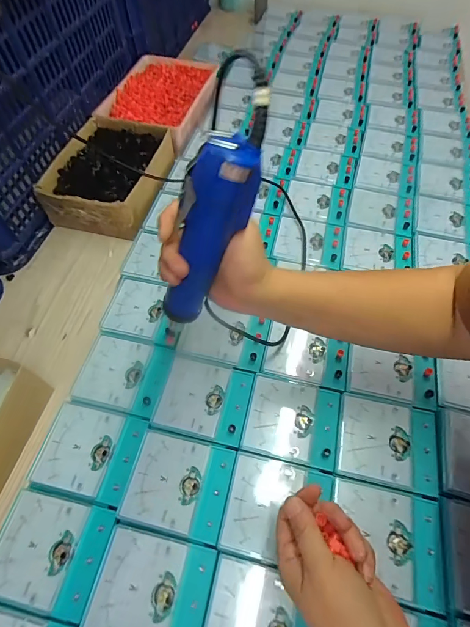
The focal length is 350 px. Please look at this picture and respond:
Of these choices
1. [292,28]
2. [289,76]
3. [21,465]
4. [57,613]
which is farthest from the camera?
[292,28]

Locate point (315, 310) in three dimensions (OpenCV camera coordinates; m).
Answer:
(0.076, -0.003, 0.332)

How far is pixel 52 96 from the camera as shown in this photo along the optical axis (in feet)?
2.011

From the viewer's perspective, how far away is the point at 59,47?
603 mm

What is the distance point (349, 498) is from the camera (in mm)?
392

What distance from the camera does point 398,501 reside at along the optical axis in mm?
386

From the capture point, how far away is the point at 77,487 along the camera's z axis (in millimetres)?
401

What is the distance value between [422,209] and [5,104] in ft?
2.314

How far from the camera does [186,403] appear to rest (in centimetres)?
45.1

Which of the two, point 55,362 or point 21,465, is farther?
point 55,362

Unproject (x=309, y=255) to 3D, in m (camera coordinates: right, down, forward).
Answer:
(0.122, -0.096, 0.578)

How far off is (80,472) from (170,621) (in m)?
0.177

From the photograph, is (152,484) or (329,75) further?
(329,75)

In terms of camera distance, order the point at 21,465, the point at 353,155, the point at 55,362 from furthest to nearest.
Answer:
the point at 353,155 → the point at 55,362 → the point at 21,465

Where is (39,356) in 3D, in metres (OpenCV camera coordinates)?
(-0.288, 0.063, 0.516)

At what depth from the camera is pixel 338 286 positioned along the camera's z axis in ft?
1.078

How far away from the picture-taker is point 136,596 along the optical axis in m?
0.349

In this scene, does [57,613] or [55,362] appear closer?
[57,613]

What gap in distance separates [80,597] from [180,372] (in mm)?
251

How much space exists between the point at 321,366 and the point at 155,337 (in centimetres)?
23.5

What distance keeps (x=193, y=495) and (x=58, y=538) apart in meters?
0.148

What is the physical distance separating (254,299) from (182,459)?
223 mm

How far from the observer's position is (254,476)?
1.325 ft
